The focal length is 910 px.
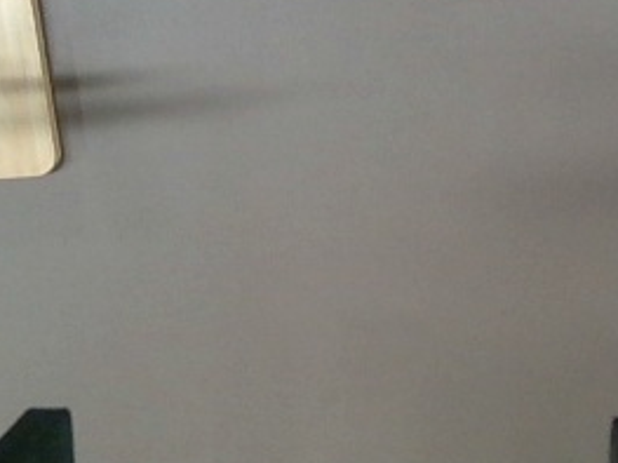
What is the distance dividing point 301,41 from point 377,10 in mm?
56

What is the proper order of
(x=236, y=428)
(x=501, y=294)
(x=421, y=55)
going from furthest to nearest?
1. (x=236, y=428)
2. (x=501, y=294)
3. (x=421, y=55)

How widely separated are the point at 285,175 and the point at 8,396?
273 mm

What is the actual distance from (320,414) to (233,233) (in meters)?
0.155

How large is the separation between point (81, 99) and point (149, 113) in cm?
4.9

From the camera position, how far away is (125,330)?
703 mm

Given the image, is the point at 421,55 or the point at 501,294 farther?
the point at 501,294

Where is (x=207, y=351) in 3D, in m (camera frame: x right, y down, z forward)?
(-0.073, 0.087, 0.702)

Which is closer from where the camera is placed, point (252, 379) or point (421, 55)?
point (421, 55)

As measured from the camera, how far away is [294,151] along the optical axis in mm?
652

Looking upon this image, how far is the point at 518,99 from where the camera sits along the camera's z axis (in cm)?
62.6

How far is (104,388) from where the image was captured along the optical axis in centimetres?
71.8

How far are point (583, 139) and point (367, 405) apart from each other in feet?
0.841

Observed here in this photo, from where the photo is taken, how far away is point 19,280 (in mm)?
699

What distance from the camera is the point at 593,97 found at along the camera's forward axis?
0.621 meters

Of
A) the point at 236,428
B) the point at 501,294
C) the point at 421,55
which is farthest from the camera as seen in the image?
the point at 236,428

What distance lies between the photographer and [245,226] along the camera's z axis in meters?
0.671

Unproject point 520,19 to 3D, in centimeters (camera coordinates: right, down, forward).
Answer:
(14.6, -14.6, 61.0)

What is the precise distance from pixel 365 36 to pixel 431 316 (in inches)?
8.32

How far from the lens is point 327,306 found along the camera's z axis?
0.684m

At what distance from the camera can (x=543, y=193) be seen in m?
0.645

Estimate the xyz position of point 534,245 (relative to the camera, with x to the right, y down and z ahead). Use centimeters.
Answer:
(16.4, 1.0, 65.6)
